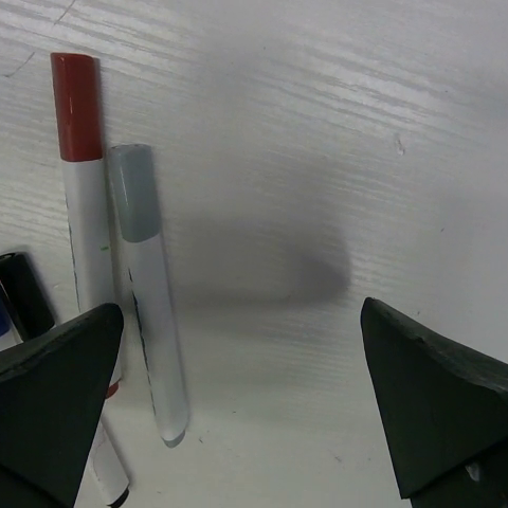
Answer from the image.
Lengthwise, the grey cap at pixel (129, 161) comes in at around 3 centimetres.
The longest side of the dark red cap at pixel (75, 71) is approximately 3 centimetres.
Looking through the camera, the grey cap at pixel (129, 161) is about 13 centimetres away.
